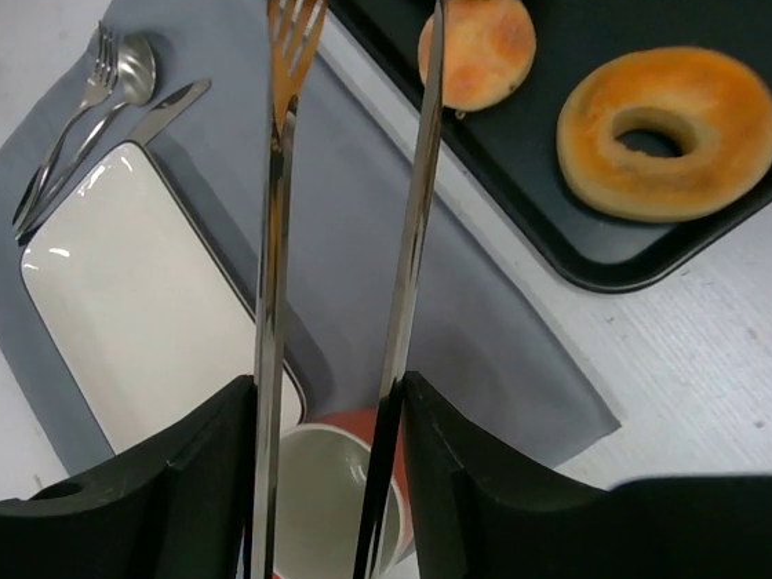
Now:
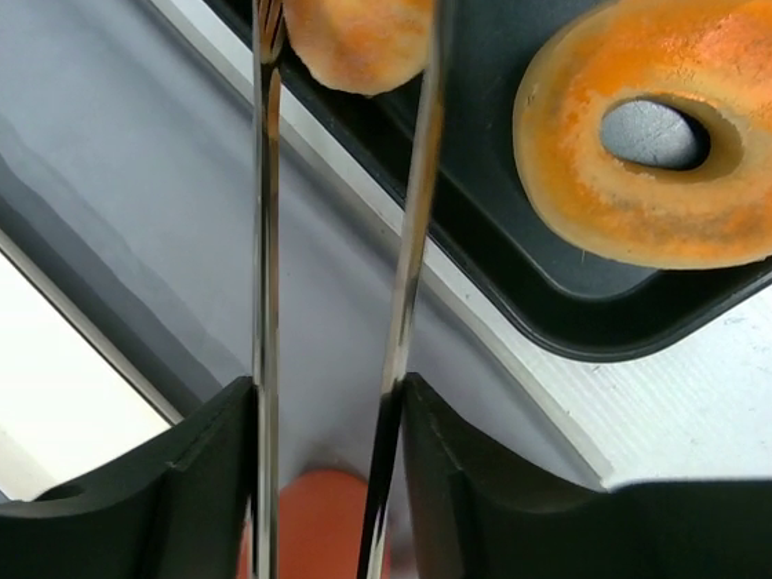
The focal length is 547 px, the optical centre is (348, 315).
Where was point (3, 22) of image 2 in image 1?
[225, 72]
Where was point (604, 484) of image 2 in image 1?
[616, 421]
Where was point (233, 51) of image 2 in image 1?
[377, 95]
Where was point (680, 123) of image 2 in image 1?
[660, 142]
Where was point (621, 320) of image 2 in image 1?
[627, 272]
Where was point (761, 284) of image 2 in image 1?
[719, 234]
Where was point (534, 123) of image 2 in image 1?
[571, 120]
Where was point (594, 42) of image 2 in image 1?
[608, 75]
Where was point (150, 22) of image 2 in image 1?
[327, 74]
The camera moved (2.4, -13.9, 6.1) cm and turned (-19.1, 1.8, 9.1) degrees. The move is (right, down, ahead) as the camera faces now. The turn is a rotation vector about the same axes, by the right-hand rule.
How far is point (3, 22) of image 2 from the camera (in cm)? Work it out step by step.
Same point in image 1: (225, 72)
Lens distortion: small
Corrected for the turn = (225, 72) rotated by (19.1, -1.8, -9.1) degrees = (111, -166)
Disparity in y = -166 - 22 = -188 px
Pixels from centre = -166 - 315 = -481 px
Depth = (focal length * move down - pixels from centre * move ahead) / disparity = (547 * (-13.9) - (-481) * 6.1) / (-188) = (-7603.3 - (-2934.1)) / (-188) = -4669.2 / (-188) = 24.8 cm
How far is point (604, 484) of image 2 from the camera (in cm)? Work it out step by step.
Same point in image 1: (616, 421)
Lens distortion: small
Corrected for the turn = (616, 421) rotated by (19.1, -1.8, -9.1) degrees = (595, 195)
Disparity in y = 195 - 484 = -289 px
Pixels from centre = 195 - 315 = -120 px
Depth = (focal length * move down - pixels from centre * move ahead) / disparity = (547 * (-13.9) - (-120) * 6.1) / (-289) = (-7603.3 - (-732)) / (-289) = -6871.3 / (-289) = 23.8 cm
